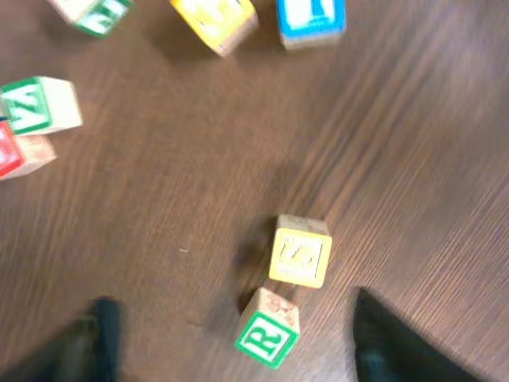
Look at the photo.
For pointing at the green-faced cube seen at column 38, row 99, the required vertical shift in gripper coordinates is up.
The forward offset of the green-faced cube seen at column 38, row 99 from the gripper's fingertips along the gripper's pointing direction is 0.137 m.
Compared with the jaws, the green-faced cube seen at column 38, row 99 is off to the left.
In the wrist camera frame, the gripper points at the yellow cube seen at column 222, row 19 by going up.
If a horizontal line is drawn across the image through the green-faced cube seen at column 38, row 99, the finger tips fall below it.
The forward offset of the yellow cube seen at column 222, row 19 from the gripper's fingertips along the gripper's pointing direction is 0.126 m.
